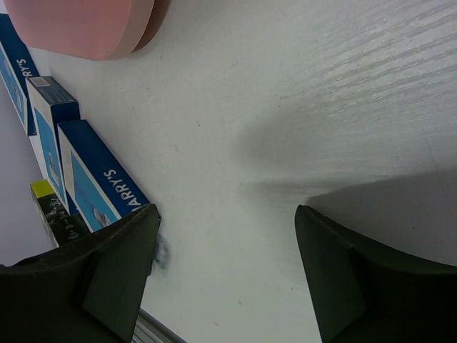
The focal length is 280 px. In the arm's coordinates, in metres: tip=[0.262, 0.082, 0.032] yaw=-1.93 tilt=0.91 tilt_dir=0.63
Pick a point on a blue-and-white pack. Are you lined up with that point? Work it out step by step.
Blue-and-white pack: at (105, 194)
Spot straight below the gripper: (258, 188)
Error right in the picture ≈ -0.171 m
Error up in the picture ≈ -0.062 m
Picture right, in the arm's axes = (cos(yaw), sin(yaw)) = (cos(-1.93), sin(-1.93)) = (-0.352, -0.936)
Picture up, in the arm's axes = (-sin(yaw), cos(yaw)) = (0.936, -0.352)
Move = error right × picture right + error up × picture up = -0.171 × (-0.352, -0.936) + (-0.062) × (0.936, -0.352) = (0.002, 0.182) m
New position = tip + move = (0.262, 0.082) + (0.002, 0.182) = (0.264, 0.264) m
Length of the move = √(0.002² + 0.182²) = 0.182 m
Lined up (within 0.02 m)? 0.182 ≥ 0.02, so no
